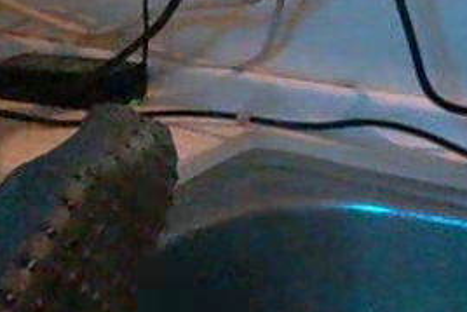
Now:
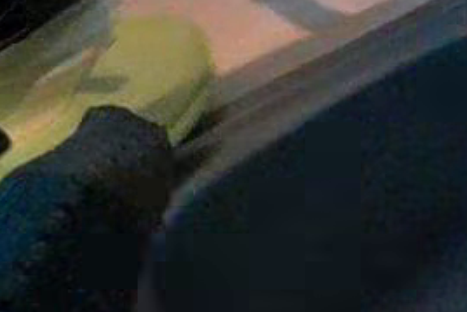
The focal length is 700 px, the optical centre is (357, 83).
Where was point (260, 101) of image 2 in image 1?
out of view
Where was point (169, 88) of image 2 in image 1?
out of view
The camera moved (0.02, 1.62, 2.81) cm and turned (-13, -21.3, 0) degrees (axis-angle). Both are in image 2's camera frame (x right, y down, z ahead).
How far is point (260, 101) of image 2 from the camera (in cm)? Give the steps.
Match in image 1: out of view, so can't triangulate
Estimated depth: about 33.4 cm
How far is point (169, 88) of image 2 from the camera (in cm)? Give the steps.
Match in image 1: out of view, so can't triangulate
Estimated depth: about 32.2 cm
